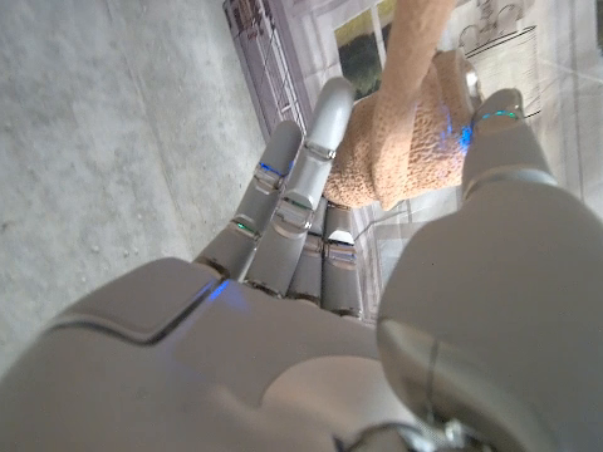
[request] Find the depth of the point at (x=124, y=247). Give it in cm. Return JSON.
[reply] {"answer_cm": 46.6}
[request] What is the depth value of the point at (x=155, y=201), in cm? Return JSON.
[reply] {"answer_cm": 51.9}
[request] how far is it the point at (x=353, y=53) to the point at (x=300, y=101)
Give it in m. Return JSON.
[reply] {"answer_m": 0.129}
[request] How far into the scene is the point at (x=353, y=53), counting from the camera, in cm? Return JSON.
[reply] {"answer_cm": 51.5}
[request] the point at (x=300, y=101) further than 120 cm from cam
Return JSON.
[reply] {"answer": false}
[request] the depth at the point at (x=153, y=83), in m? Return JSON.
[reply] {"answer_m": 0.537}
